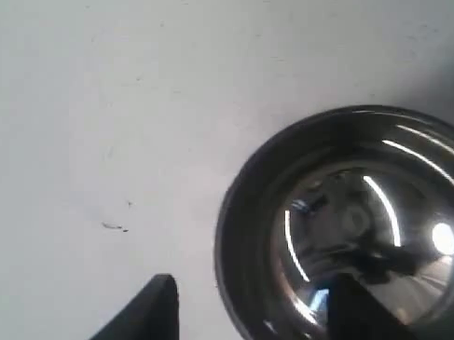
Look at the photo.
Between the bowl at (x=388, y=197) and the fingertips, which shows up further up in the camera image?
The bowl at (x=388, y=197) is further up in the camera image.
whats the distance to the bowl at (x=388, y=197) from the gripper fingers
Close to 0.091 meters.
